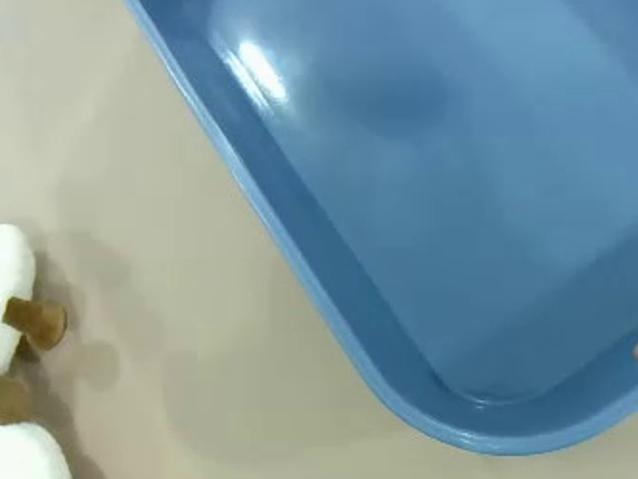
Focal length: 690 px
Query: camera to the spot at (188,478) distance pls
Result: 249 mm
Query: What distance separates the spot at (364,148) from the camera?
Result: 255 mm
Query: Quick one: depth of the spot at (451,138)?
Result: 249 mm
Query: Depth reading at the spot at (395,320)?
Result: 232 mm
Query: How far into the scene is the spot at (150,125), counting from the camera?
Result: 289 mm
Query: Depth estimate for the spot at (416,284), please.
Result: 239 mm
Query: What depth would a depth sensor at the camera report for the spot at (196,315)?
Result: 263 mm
